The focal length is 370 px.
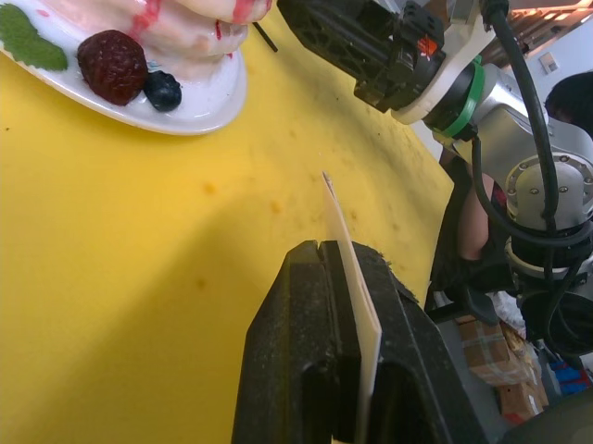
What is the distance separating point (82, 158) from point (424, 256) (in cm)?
23.0

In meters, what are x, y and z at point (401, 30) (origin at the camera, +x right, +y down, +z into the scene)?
(0.054, -0.102, 0.190)

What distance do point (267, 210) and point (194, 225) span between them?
38 mm

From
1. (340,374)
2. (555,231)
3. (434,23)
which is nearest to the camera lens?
(340,374)

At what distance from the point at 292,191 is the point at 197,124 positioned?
5.6 centimetres

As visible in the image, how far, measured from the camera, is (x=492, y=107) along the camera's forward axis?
0.222 meters

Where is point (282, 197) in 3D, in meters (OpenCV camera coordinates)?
(-0.007, -0.011, 0.158)

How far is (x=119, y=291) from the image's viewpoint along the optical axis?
0.300 feet

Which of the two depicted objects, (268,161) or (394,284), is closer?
(394,284)

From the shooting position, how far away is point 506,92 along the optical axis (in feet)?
0.716

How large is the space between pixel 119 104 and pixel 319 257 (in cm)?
7.2

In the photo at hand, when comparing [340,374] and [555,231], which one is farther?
[555,231]

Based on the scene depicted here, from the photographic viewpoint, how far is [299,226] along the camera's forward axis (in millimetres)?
158

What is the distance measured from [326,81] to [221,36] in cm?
11.4

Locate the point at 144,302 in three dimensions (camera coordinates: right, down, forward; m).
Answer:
(-0.040, 0.020, 0.094)

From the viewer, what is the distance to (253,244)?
132mm

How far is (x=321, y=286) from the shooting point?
68 millimetres

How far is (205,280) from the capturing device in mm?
108

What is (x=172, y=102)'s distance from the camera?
0.114 metres

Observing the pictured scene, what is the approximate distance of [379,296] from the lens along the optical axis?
2.55 inches

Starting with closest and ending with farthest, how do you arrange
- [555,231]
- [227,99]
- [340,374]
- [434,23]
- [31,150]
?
[340,374], [31,150], [227,99], [434,23], [555,231]

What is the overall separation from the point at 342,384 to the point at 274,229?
3.63 inches

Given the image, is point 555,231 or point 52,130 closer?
point 52,130
